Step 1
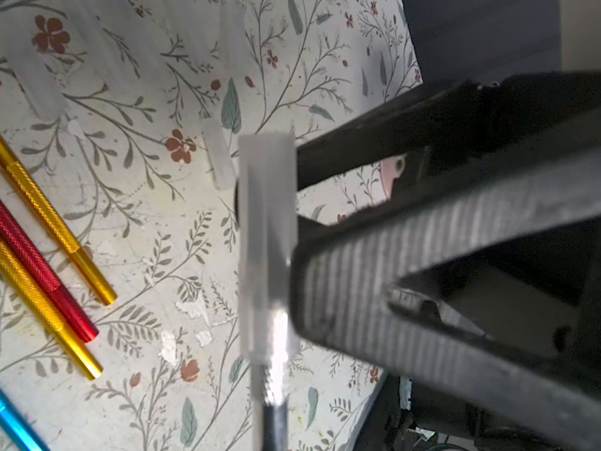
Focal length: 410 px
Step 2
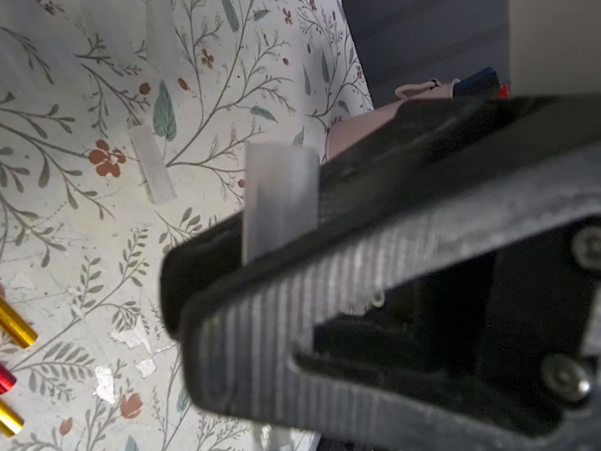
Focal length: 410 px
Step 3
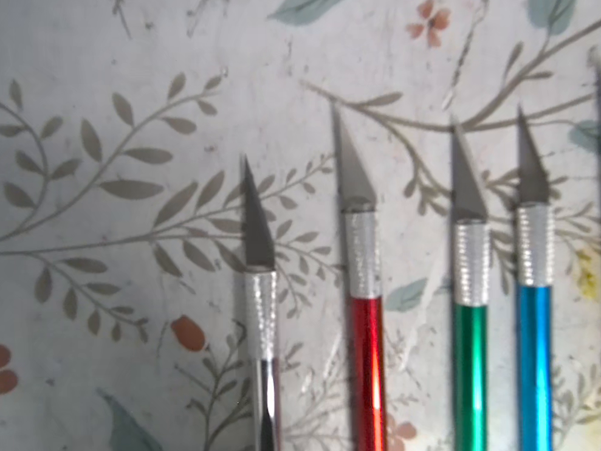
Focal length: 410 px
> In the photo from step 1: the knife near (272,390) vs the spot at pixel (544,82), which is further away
the spot at pixel (544,82)
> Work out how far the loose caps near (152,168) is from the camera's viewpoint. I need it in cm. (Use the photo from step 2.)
21.5 cm
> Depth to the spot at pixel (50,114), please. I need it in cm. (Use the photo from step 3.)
8.5 cm
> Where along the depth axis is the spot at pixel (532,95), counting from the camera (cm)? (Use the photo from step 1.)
11.5 cm
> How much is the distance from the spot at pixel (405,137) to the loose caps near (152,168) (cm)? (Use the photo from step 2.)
16.2 cm
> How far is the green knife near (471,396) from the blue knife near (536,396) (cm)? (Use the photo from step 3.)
2.0 cm
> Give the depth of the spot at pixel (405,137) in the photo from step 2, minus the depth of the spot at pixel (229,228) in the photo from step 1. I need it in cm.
-16.0 cm
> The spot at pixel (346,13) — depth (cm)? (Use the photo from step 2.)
53.2 cm
